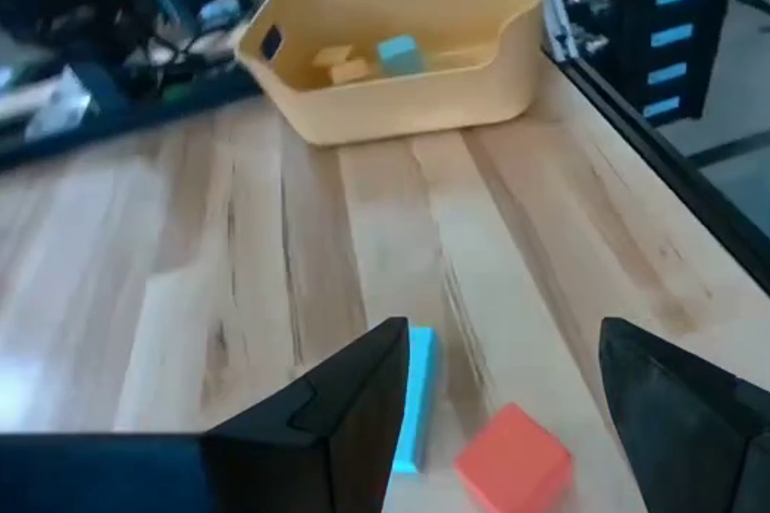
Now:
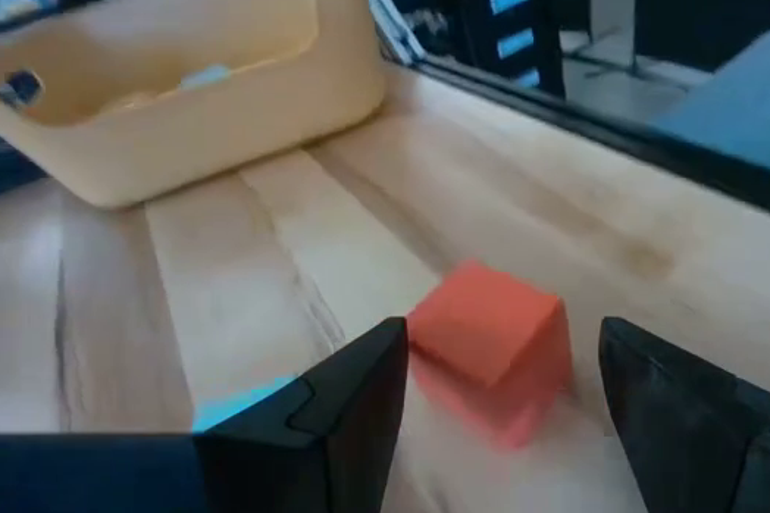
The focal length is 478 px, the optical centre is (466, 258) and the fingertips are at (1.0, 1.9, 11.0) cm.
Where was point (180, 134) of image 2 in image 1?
[377, 109]
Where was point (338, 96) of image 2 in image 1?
[497, 100]
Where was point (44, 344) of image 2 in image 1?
[276, 243]
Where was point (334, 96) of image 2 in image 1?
[493, 100]
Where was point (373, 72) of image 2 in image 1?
[528, 81]
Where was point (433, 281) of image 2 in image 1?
[531, 287]
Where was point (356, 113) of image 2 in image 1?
[507, 115]
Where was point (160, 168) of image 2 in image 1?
[356, 127]
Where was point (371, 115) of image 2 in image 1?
[518, 115]
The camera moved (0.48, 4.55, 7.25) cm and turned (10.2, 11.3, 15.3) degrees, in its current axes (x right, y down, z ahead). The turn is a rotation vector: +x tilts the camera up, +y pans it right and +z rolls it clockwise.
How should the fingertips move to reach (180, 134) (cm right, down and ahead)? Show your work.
In image 1: (377, 109)
Lens distortion: small
Corrected for the turn = (377, 109) rotated by (-10.2, -11.3, -15.3) degrees = (253, 233)
Parallax in y = 233 - 134 = 99 px
Pixels from centre = 233 - 258 = -25 px
Depth = (focal length * move down - pixels from centre * move ahead) / parallax = (478 * 4.55 - (-25) * 7.25) / 99 = (2174.9 - (-181.25)) / 99 = 2356.15 / 99 = 23.8 cm
Right of the camera: about -14.5 cm
Down from the camera: about -6.2 cm
From the fingertips = (right, down, depth) - fingertips = (-14.5, -6.2, 23.8) - (1.0, 1.9, 11.0) = (-15.5, -8.1, 12.8) cm
Is that point where the fingertips would close? no
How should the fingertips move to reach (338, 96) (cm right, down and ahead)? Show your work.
In image 1: (497, 100)
Lens distortion: small
Corrected for the turn = (497, 100) rotated by (-10.2, -11.3, -15.3) degrees = (373, 198)
Parallax in y = 198 - 96 = 102 px
Pixels from centre = 198 - 258 = -60 px
Depth = (focal length * move down - pixels from centre * move ahead) / parallax = (478 * 4.55 - (-60) * 7.25) / 102 = (2174.9 - (-435)) / 102 = 2609.9 / 102 = 25.6 cm
Right of the camera = (x - centre x) * depth / focal length = (338 - 466) * 25.6 / 478 = -6.9 cm
Down from the camera = (y - centre y) * depth / focal length = (96 - 258) * 25.6 / 478 = -8.7 cm
From the fingertips = (right, down, depth) - fingertips = (-6.9, -8.7, 25.6) - (1.0, 1.9, 11.0) = (-7.9, -10.6, 14.6) cm
Is that point where the fingertips would close? no
